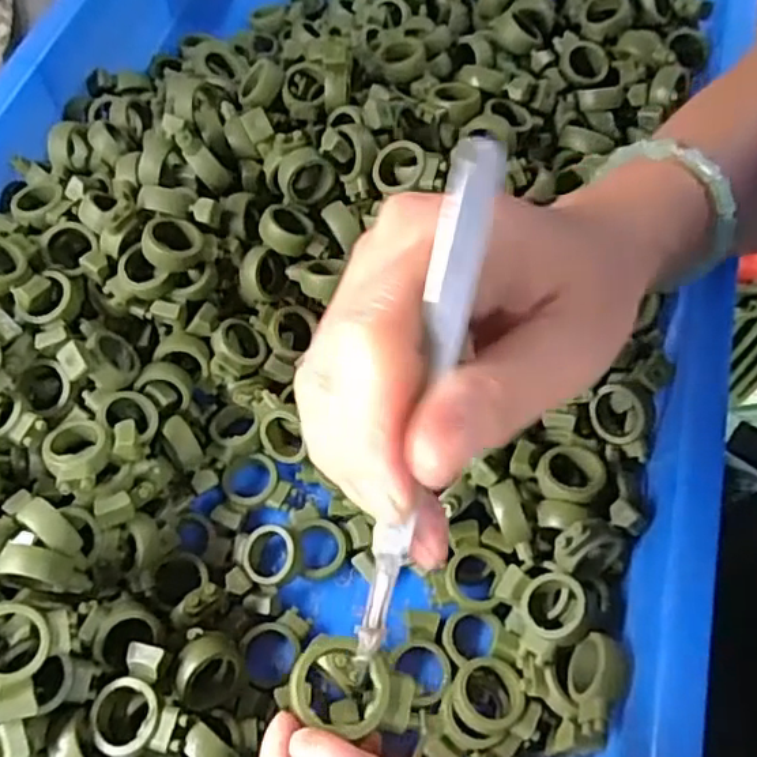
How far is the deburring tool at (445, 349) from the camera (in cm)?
18.5
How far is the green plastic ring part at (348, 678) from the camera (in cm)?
20.5
